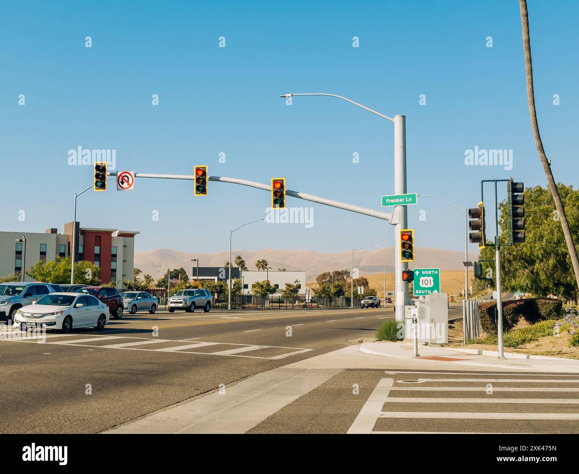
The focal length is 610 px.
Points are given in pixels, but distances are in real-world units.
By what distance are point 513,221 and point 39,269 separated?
2324 inches

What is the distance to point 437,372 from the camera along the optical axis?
48.0 ft

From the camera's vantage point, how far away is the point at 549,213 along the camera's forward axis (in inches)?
1716

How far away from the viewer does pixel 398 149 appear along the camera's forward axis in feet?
75.0

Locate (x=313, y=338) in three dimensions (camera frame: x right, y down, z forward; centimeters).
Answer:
(99, 419, 2534)

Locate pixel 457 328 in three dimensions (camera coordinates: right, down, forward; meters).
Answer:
(9.57, 5.21, 34.88)

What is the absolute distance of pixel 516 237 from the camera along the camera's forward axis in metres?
17.1

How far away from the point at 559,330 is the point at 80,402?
2009cm

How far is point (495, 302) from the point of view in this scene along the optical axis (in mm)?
32781

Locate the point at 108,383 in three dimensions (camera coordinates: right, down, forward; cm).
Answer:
(-340, 276, 1148)

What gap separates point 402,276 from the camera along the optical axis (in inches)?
869

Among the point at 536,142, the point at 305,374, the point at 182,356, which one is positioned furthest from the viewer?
the point at 536,142

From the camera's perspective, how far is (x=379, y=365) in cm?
1596

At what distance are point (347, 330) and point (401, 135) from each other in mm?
11852

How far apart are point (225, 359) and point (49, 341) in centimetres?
643

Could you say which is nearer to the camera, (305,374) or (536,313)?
(305,374)

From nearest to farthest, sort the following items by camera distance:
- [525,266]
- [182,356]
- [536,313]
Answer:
1. [182,356]
2. [536,313]
3. [525,266]

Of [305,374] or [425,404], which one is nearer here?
[425,404]

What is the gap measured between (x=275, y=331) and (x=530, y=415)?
1954 centimetres

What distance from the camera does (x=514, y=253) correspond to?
43312 millimetres

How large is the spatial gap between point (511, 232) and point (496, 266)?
3.48 ft

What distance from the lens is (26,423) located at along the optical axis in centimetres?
797

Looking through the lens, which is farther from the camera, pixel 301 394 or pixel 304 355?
pixel 304 355
